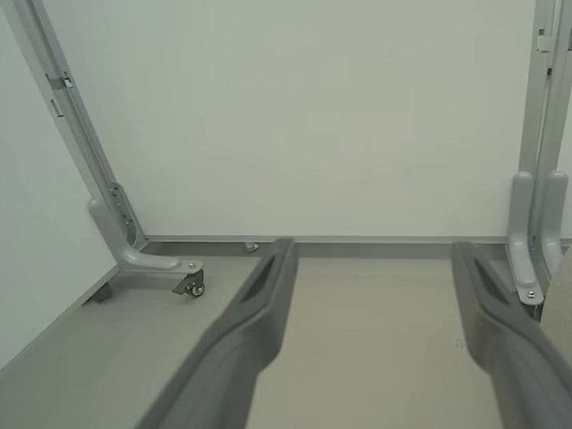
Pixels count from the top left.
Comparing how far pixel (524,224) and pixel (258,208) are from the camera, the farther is pixel (258,208).
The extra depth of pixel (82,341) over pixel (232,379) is 86.3 cm.
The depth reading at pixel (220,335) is 8.4 cm.
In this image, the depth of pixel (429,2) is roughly 63.3 cm.
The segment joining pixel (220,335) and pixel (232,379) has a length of 1.1 cm.
